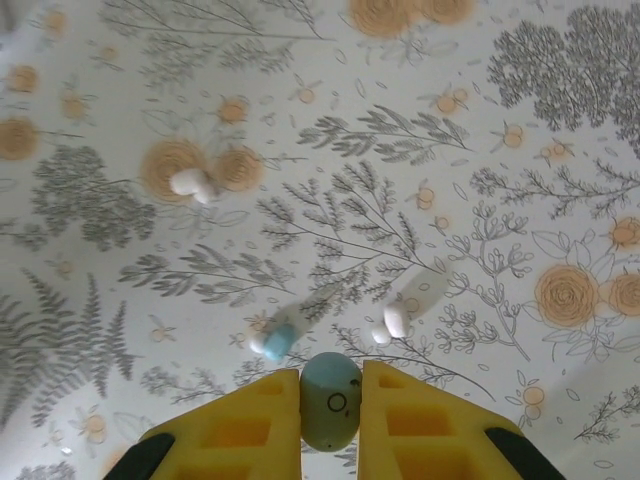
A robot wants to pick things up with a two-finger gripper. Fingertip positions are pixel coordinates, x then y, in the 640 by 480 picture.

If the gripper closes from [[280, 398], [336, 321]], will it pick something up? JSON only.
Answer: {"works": false, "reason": "misses"}

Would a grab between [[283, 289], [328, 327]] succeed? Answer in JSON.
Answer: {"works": false, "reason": "misses"}

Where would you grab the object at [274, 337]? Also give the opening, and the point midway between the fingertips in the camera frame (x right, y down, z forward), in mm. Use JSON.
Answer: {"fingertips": [[258, 322], [304, 358]], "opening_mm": 36, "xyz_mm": [-25, 62, 240]}

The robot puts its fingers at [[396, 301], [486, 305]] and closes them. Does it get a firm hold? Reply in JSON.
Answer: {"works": false, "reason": "finger_hits_object"}

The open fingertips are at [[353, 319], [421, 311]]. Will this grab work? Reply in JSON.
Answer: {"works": true}

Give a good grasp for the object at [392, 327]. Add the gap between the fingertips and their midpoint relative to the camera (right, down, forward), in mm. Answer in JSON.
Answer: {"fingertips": [[359, 349], [417, 292]], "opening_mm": 50, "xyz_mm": [40, 50, 240]}

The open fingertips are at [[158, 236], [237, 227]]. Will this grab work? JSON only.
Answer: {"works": false, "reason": "misses"}

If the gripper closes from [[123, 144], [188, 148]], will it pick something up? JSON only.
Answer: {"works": false, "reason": "misses"}

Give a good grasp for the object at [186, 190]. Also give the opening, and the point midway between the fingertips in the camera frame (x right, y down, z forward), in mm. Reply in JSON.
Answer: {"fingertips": [[185, 214], [208, 156]], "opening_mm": 40, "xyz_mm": [-79, -34, 245]}

